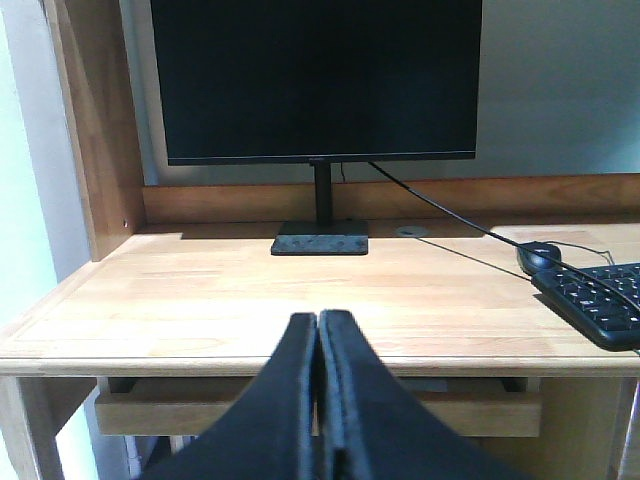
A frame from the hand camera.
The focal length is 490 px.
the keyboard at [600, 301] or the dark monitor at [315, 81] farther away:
dark monitor
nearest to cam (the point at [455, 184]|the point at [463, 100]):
point at [463, 100]
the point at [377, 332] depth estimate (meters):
0.602
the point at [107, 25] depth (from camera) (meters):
0.883
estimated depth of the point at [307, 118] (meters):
0.839
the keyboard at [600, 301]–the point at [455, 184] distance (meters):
0.456
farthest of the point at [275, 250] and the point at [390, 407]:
point at [275, 250]
